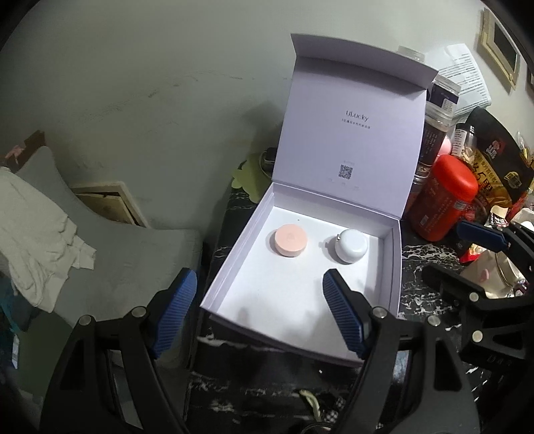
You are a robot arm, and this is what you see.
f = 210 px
**Question:** Is a rightward sweep from the image centre the one that risks meeting the round white case @ [351, 246]?
[A] no [B] yes
**Answer:** B

**Question:** If the image were rotated 180 degrees, which side would the round white case @ [351, 246] be on, right or left?
[A] left [B] right
**Answer:** A

